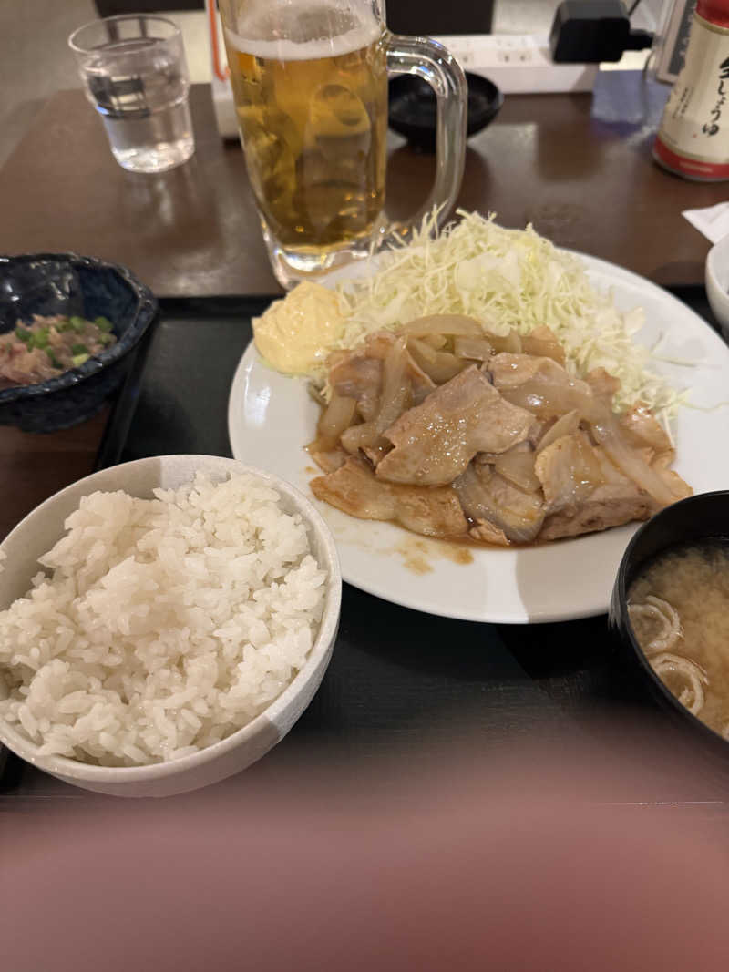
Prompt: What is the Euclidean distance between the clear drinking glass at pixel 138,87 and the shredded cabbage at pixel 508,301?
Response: Approximately 273 mm.

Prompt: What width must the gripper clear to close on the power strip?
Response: Approximately 41 mm.

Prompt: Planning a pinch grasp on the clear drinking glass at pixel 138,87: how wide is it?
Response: Approximately 62 mm.

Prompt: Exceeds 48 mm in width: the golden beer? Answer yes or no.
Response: Yes.

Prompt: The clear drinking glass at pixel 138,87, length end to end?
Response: Approximately 99 mm.

